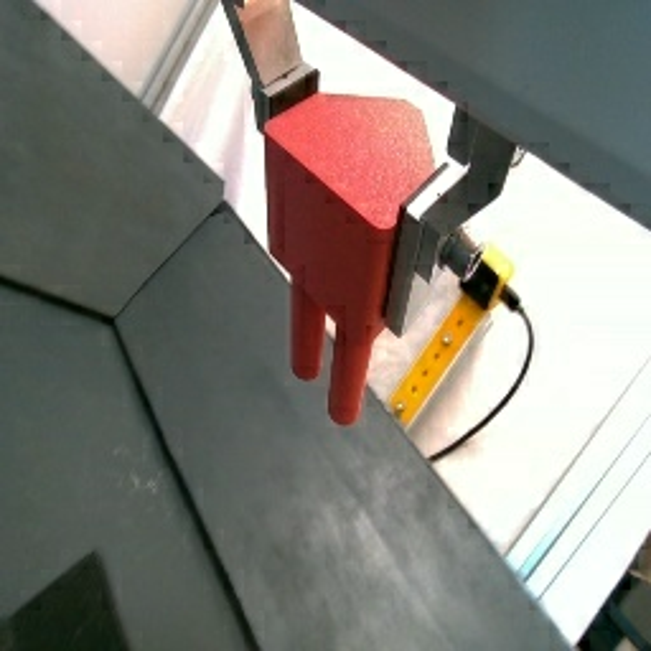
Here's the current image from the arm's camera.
Pixel [207, 606] appears at a camera distance of 29.2cm.
The camera sees pixel [118, 400] at a depth of 37.4cm.
Of pixel [255, 540] and pixel [87, 273], the one farther from the camera is pixel [87, 273].
The distance from the camera to pixel [581, 606] is 37.7cm.
The camera's distance to pixel [232, 525] comes out to 33.5cm.
The camera is separated from pixel [138, 77] by 85.4cm.
Pixel [207, 606] and pixel [232, 525] sit about 5.3cm from each other.
The estimated distance from pixel [118, 400] to pixel [581, 606] is 46.5cm.
